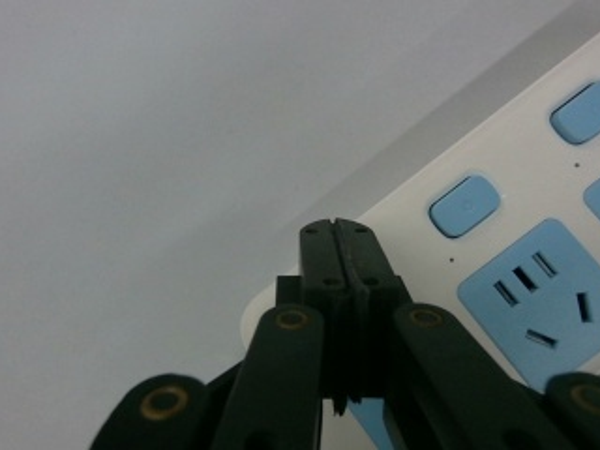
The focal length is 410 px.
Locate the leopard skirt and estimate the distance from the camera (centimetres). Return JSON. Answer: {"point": null, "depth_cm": null}
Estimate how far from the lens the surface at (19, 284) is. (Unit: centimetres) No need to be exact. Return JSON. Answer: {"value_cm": 16}
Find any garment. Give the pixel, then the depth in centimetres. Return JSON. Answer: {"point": null, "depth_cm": null}
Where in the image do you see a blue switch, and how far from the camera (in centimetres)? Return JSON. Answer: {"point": [465, 205], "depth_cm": 11}
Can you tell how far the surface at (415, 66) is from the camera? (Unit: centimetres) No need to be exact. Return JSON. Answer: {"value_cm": 15}
